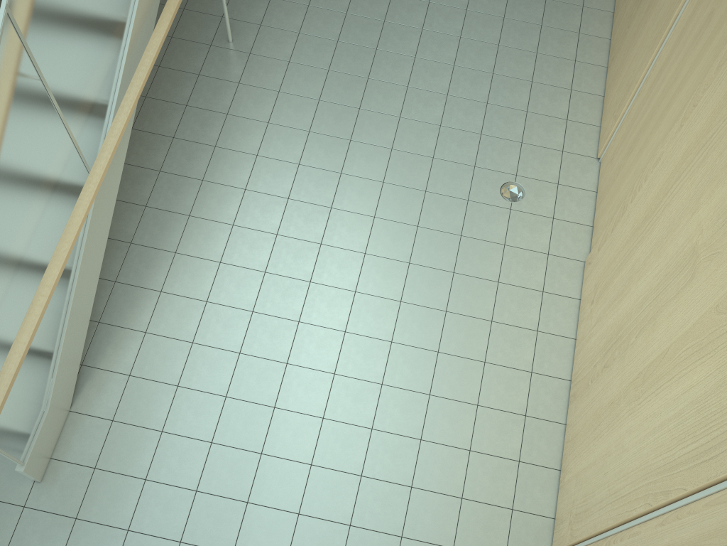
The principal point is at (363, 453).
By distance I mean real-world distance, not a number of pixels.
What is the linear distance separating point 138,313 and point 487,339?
237 cm

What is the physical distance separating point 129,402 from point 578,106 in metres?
4.15

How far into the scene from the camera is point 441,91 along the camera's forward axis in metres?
4.80

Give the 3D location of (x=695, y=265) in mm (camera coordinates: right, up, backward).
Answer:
(1443, 817, -2622)

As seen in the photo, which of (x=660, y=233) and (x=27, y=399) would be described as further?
(x=27, y=399)

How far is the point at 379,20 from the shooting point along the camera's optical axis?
16.4ft

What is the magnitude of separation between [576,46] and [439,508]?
13.6 feet

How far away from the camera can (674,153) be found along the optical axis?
10.3 feet

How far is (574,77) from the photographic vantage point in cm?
492

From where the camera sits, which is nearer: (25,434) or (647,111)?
(25,434)

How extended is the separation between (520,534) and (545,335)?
1416 mm

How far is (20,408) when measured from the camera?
3.34 meters

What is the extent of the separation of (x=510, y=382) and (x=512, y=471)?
0.63m

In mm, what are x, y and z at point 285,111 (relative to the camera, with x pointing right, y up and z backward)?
(-606, 2638, -4662)

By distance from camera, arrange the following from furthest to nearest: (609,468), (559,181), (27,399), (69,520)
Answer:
(559,181) → (69,520) → (27,399) → (609,468)

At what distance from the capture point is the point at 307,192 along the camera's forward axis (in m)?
4.44

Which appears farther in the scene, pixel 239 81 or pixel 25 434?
pixel 239 81

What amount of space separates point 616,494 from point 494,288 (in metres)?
1.94

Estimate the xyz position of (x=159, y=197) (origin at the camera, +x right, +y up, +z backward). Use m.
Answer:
(-1.47, 1.85, -4.36)

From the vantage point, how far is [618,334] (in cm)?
337

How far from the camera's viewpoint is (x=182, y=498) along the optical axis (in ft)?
12.1

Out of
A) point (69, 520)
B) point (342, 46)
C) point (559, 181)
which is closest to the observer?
point (69, 520)

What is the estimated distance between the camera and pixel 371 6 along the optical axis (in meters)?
5.06
